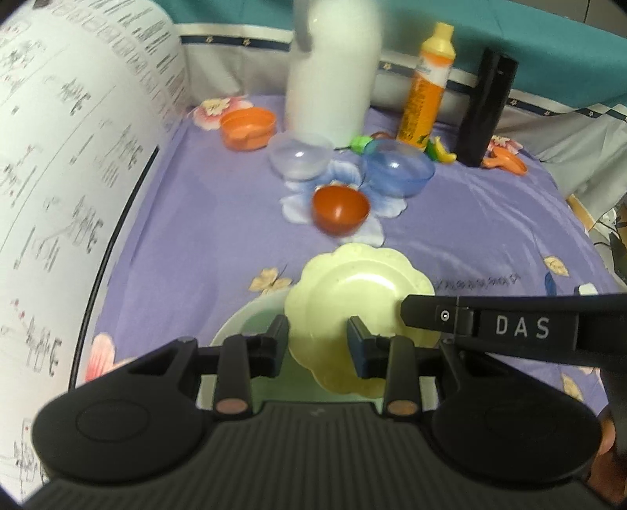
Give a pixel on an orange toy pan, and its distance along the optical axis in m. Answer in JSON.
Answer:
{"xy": [506, 162], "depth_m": 0.506}

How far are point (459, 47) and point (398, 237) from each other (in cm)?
38.4

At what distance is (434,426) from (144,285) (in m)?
0.297

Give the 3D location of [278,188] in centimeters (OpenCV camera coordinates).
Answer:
(-5.0, -8.3, 37.8)

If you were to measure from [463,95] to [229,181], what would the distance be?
0.474 metres

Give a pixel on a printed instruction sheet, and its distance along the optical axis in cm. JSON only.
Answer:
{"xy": [71, 176], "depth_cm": 24.0}

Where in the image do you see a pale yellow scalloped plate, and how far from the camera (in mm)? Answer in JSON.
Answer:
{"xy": [360, 299], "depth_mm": 172}

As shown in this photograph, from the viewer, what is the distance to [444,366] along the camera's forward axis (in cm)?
8.5

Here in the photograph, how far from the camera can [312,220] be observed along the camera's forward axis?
34.6 cm

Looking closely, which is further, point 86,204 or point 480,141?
point 480,141

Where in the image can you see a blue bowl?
(398, 168)

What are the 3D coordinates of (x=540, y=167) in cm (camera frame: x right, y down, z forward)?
(56.7, -21.3, 55.3)

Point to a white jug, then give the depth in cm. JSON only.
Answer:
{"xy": [333, 70], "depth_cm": 35.9}

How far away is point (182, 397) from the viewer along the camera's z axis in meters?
0.060

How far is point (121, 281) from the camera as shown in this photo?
0.868 ft

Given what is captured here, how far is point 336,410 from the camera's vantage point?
0.061m

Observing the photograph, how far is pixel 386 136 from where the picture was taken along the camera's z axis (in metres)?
0.465

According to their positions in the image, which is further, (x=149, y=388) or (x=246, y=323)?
(x=246, y=323)

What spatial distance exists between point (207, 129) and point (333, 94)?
225mm

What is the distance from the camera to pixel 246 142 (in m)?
0.412

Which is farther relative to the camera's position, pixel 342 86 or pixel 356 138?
pixel 356 138

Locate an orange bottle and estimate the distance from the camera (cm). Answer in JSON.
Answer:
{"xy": [429, 87], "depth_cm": 36.9}

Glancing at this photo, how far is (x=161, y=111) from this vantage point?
396 millimetres
